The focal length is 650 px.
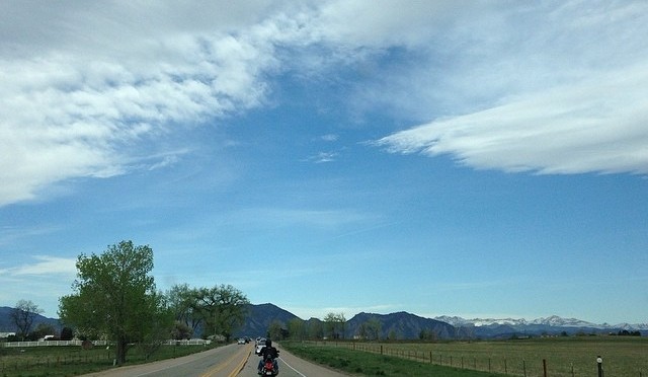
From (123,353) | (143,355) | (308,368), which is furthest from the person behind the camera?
(143,355)

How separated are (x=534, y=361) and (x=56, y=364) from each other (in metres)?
43.9

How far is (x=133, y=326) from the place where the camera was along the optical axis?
65438 millimetres

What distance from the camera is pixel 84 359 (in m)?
69.5

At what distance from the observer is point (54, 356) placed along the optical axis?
76625mm

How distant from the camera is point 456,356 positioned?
72500 mm

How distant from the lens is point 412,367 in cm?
4475

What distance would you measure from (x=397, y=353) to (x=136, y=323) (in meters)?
31.2

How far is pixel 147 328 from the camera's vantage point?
223 ft

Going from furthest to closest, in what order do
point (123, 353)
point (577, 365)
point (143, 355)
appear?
point (143, 355), point (123, 353), point (577, 365)

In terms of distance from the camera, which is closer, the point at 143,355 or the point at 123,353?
the point at 123,353

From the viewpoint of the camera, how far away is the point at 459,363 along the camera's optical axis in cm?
5619

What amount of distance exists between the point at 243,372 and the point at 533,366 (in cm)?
2614

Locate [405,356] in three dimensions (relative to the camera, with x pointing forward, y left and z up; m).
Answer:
(68.88, -8.69, -17.86)

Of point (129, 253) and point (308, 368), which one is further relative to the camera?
point (129, 253)

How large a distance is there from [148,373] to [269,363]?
15.4 metres

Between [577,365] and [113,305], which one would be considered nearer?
[577,365]

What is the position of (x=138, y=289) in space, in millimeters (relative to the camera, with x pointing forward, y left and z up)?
(66125, 19010, -10308)

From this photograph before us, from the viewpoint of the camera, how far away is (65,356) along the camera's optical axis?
75188 mm

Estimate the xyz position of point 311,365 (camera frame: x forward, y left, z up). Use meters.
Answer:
(49.38, 0.97, -13.50)

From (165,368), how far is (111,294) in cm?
2189

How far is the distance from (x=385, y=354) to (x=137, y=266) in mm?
28748

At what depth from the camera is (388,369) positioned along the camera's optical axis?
1645 inches
